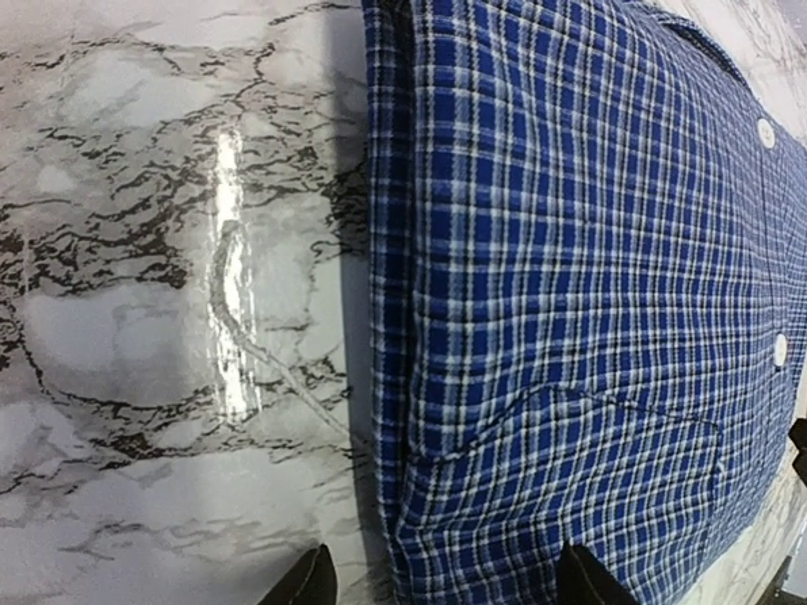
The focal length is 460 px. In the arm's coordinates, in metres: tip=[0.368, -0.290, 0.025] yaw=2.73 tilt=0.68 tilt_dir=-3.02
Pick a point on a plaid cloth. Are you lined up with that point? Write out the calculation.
Plaid cloth: at (593, 229)
Going straight down, the gripper lands at: (446, 571)
Offset right in the image ≈ 0.030 m
Offset up in the image ≈ 0.074 m
Image right, in the arm's axes = (cos(yaw), sin(yaw)) = (cos(2.73), sin(2.73)) = (-0.916, 0.400)
Image up, in the arm's axes = (-sin(yaw), cos(yaw)) = (-0.400, -0.916)
Move = offset right × image right + offset up × image up = 0.030 × (-0.916, 0.400) + 0.074 × (-0.400, -0.916) = (-0.057, -0.056) m
Goal = tip + move = (0.368, -0.290) + (-0.057, -0.056) = (0.311, -0.346) m
Distance to move = √((-0.057)² + (-0.056)²) = 0.080 m
Lined up (within 0.02 m)? 0.080 ≥ 0.02, so no
